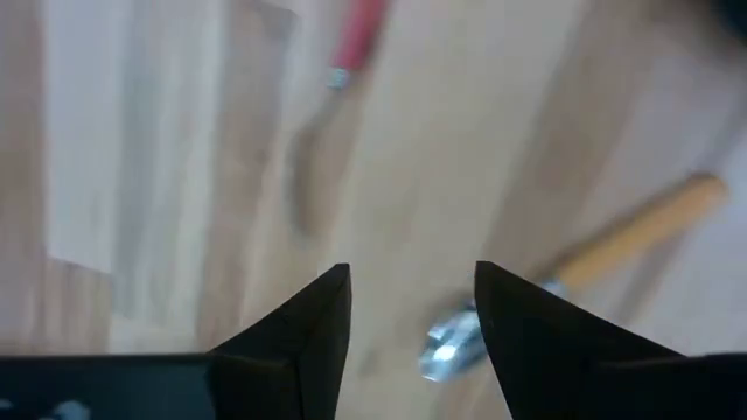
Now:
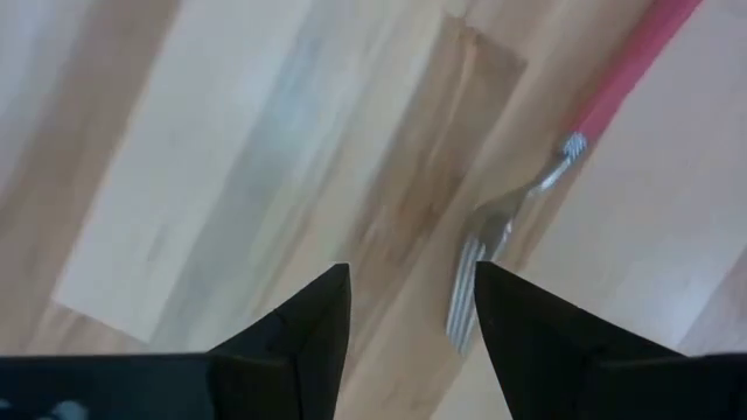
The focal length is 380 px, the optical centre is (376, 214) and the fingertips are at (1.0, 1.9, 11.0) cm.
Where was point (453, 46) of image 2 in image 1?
[240, 15]
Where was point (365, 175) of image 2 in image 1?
[208, 133]
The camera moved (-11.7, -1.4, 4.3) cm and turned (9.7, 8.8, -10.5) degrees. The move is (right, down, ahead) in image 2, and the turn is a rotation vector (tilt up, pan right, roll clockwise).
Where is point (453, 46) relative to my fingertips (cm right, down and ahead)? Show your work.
Same point in image 1: (240, 15)
Lens distortion: small
Corrected for the turn = (240, 15) rotated by (-9.7, -8.8, 10.5) degrees = (217, 56)
Shift in x = 217 − 453 = -236 px
Pixels from centre = 217 − 376 = -159 px
Depth = (focal length × move right − pixels from centre × move ahead) ÷ shift = (380 × (-11.7) − (-159) × 4.3) ÷ (-236) = (-4446 − (-683.7)) ÷ (-236) = -3762.3 ÷ (-236) = 15.9 cm
Right of the camera = (x − centre x) × depth ÷ focal length = (453 − 376) × 15.9 ÷ 380 = 3.2 cm
Down from the camera = (y − centre y) × depth ÷ focal length = (46 − 214) × 15.9 ÷ 380 = -7.0 cm
From the fingertips = (right, down, depth) − fingertips = (3.2, -7.0, 15.9) − (1.0, 1.9, 11.0) = (2.2, -8.9, 4.9) cm
If I closed now, would that point be between the fingertips? no
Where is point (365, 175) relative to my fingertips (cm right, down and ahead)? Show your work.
Same point in image 1: (208, 133)
Lens distortion: small
Corrected for the turn = (208, 133) rotated by (-9.7, -8.8, 10.5) degrees = (152, 158)
Shift in x = 152 − 365 = -213 px
Pixels from centre = 152 − 376 = -224 px
Depth = (focal length × move right − pixels from centre × move ahead) ÷ shift = (380 × (-11.7) − (-224) × 4.3) ÷ (-213) = (-4446 − (-963.2)) ÷ (-213) = -3482.8 ÷ (-213) = 16.4 cm
Right of the camera = (x − centre x) × depth ÷ focal length = (365 − 376) × 16.4 ÷ 380 = -0.5 cm
Down from the camera = (y − centre y) × depth ÷ focal length = (175 − 214) × 16.4 ÷ 380 = -1.7 cm
From the fingertips = (right, down, depth) − fingertips = (-0.5, -1.7, 16.4) − (1.0, 1.9, 11.0) = (-1.5, -3.6, 5.4) cm
If I closed now, would that point be between the fingertips? no
